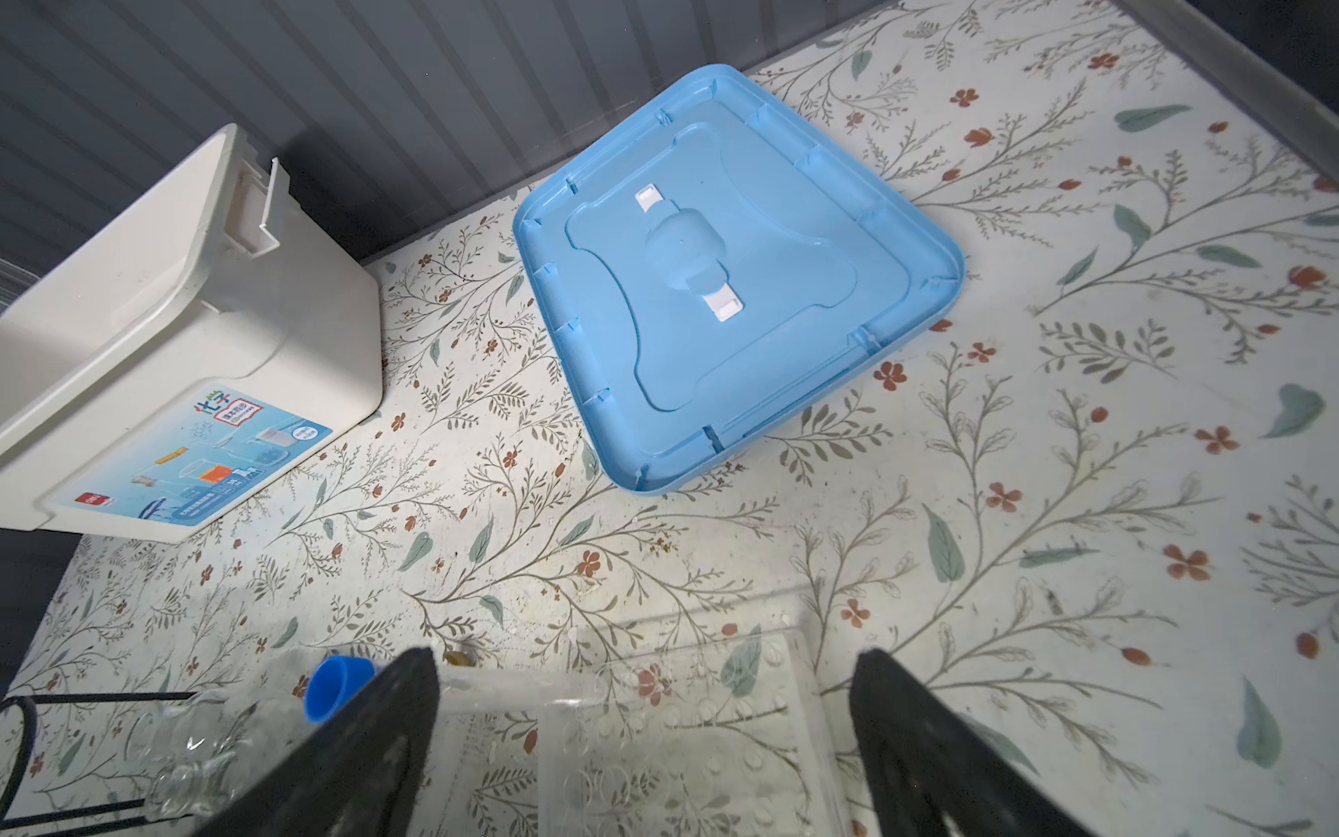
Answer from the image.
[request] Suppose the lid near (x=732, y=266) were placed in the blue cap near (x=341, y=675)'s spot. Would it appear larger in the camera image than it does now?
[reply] yes
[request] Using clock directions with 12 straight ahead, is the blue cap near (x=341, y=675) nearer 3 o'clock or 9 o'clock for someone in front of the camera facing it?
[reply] 3 o'clock
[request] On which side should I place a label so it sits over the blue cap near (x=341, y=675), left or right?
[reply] left
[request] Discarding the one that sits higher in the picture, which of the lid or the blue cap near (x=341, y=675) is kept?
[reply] the blue cap
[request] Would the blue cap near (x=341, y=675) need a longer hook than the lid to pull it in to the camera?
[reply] no
